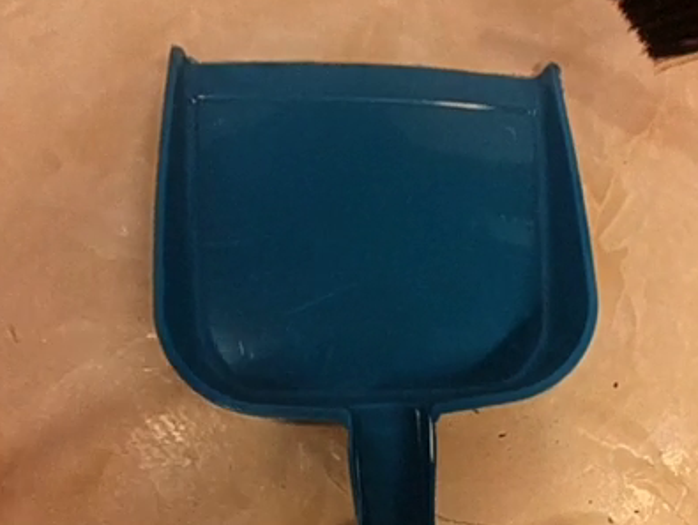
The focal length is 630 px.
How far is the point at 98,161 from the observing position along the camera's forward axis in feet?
0.605

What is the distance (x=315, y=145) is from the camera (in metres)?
0.187

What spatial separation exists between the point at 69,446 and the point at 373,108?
13.5 centimetres

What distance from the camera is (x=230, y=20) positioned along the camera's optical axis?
0.203 metres

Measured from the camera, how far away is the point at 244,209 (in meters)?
0.179

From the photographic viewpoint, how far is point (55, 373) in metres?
0.165

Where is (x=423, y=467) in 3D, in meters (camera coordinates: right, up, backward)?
(0.017, -0.048, -0.141)

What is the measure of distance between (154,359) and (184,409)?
16 mm

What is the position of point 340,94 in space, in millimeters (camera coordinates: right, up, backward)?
(-3, 53, -192)

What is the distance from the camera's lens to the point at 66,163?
184 mm

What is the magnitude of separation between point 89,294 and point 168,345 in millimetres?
44

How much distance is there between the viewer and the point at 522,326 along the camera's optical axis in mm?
173

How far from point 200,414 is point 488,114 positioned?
12.6 centimetres

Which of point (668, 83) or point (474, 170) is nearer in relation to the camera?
point (474, 170)

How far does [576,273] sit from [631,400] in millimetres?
45

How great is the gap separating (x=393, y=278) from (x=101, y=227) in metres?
0.088

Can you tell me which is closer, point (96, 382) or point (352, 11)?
point (96, 382)

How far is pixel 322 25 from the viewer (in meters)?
0.205

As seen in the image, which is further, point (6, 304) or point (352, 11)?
point (352, 11)

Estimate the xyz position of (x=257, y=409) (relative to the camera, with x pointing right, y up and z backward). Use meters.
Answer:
(-0.022, -0.034, -0.143)

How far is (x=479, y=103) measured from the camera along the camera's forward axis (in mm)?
194
